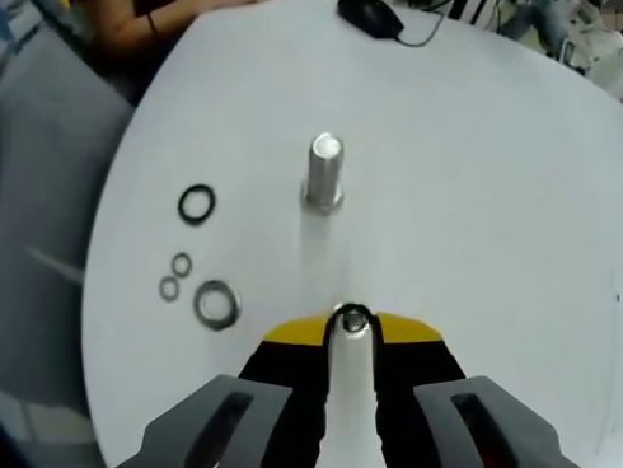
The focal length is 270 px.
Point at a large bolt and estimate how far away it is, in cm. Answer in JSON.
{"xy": [323, 168], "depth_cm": 15.3}
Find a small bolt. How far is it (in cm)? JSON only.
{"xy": [352, 323], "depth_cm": 12.3}
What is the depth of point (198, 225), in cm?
18.6
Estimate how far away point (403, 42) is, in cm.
31.1
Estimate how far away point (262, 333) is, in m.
0.160
